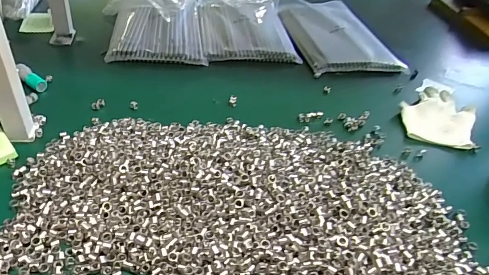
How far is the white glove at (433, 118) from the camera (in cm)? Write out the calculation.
Opposite edges: (400, 116), (476, 116)
Physical size ≈ 12.0 cm
Size in pixels = 476 - 400 = 76 px
Focal length ≈ 380 px
Distance = focal length * physical size / size in pixels = 380 * 12.0 / 76 = 60.0 cm
